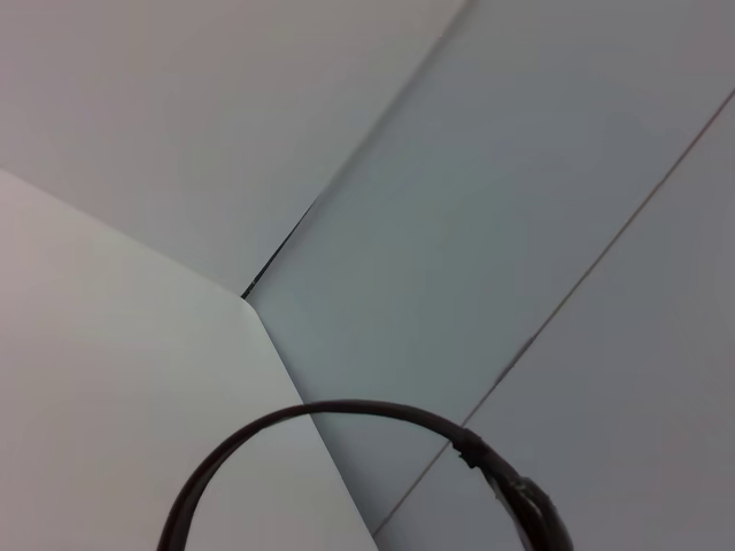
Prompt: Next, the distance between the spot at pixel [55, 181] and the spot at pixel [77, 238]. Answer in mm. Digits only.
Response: 87

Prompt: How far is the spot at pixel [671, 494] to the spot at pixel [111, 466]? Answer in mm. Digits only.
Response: 329

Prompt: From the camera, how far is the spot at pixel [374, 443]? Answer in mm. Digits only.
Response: 616

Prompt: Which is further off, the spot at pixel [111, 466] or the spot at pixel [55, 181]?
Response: spot at pixel [55, 181]

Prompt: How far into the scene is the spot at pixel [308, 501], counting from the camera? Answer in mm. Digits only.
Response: 533

